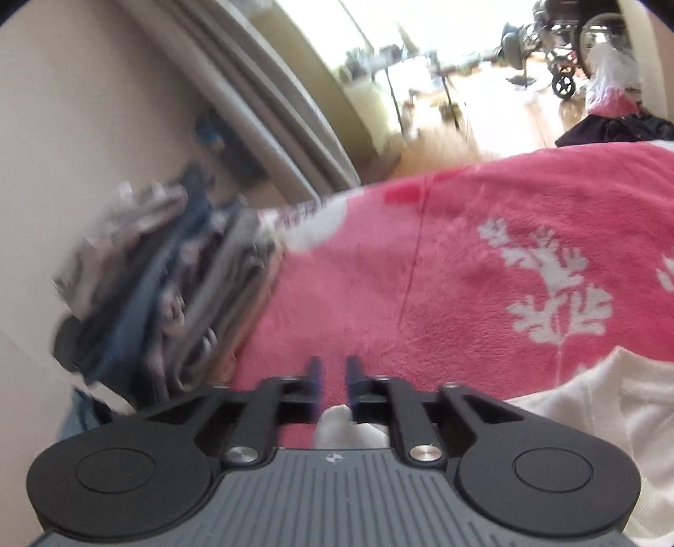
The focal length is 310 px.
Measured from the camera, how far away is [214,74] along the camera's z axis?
967 millimetres

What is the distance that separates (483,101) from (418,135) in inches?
20.63

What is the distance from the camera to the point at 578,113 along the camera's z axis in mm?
1028

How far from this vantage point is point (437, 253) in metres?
0.25

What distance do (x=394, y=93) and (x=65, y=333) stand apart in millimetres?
2200

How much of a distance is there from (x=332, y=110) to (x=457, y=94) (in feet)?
2.95

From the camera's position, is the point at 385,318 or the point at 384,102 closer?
the point at 385,318

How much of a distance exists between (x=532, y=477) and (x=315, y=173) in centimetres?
139.1

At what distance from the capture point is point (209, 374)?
291 mm

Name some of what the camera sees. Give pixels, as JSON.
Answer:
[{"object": "wheelchair", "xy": [564, 46]}]

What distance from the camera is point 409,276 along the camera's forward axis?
10.01 inches

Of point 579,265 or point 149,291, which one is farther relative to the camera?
point 149,291

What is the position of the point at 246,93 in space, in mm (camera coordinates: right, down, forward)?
(-362, -795, 1069)

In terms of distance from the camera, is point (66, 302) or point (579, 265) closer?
point (579, 265)

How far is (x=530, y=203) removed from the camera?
22.5cm

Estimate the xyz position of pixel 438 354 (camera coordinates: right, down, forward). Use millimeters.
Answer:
(69, 44, 198)

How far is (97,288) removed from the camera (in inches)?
8.56

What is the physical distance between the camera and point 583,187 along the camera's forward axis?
0.20 m
